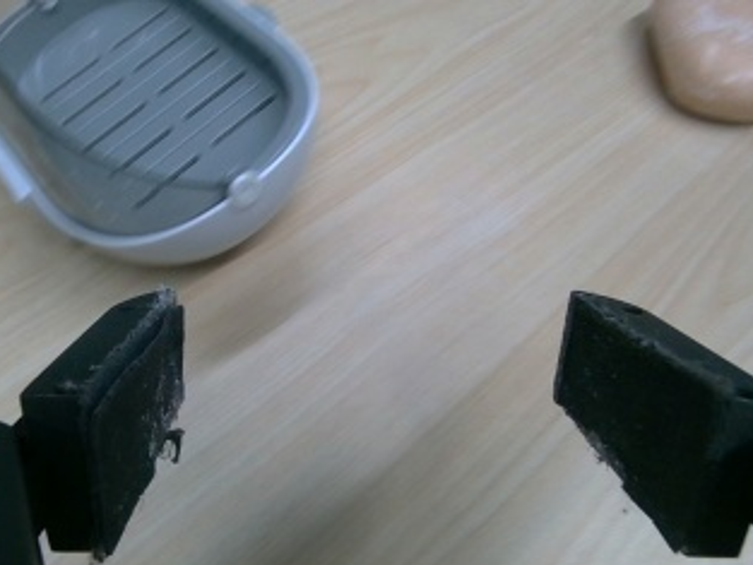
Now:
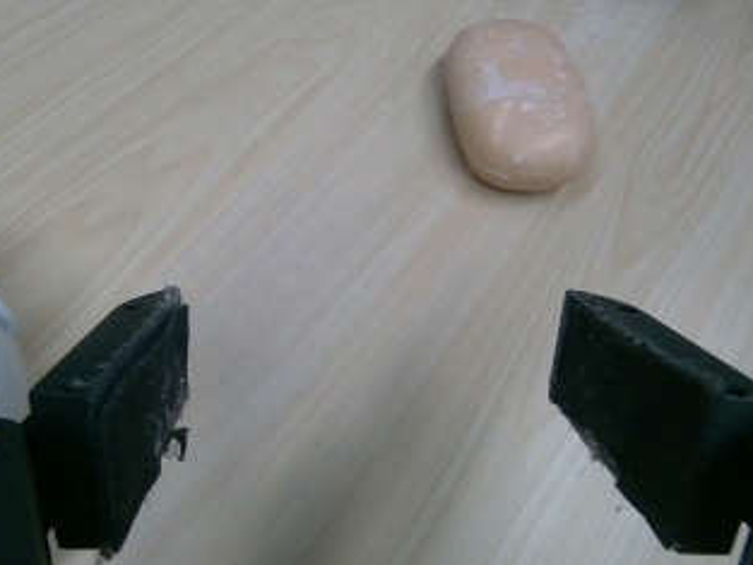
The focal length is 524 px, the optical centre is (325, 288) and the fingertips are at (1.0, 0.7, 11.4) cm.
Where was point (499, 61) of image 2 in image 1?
[715, 3]
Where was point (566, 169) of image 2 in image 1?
out of view
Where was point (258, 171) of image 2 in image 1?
[471, 70]
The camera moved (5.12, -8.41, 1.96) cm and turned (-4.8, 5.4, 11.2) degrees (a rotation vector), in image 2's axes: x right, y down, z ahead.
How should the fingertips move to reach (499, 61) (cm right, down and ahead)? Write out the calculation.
Match in image 1: (715, 3)
Lens distortion: small
With the camera's turn undone = (715, 3) rotated by (4.8, -5.4, -11.2) degrees = (597, -104)
Disparity in y = -104 - 61 = -165 px
Pixels from centre = -104 - 288 = -392 px
Depth = (focal length * move down - pixels from centre * move ahead) / disparity = (524 * (-8.41) - (-392) * 1.96) / (-165) = (-4406.84 - (-768.32)) / (-165) = -3638.52 / (-165) = 22.1 cm
Right of the camera = (x - centre x) * depth / focal length = (499 - 325) * 22.1 / 524 = 7.3 cm
Down from the camera = (y - centre y) * depth / focal length = (61 - 288) * 22.1 / 524 = -9.6 cm
Offset = (right, down, depth) - fingertips = (7.3, -9.6, 22.1) - (1.0, 0.7, 11.4) = (6.3, -10.3, 10.7) cm
Between the fingers? no
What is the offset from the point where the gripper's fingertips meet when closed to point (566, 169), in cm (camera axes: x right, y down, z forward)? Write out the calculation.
Match in image 1: out of view, so can't triangulate
Estimated depth: about 20.3 cm
Right of the camera = (x - centre x) * depth / focal length = (566 - 325) * 20.3 / 524 = 9.3 cm
Down from the camera = (y - centre y) * depth / focal length = (169 - 288) * 20.3 / 524 = -4.6 cm
Offset = (right, down, depth) - fingertips = (9.3, -4.6, 20.3) - (1.0, 0.7, 11.4) = (8.3, -5.3, 8.9) cm
Between the fingers? no
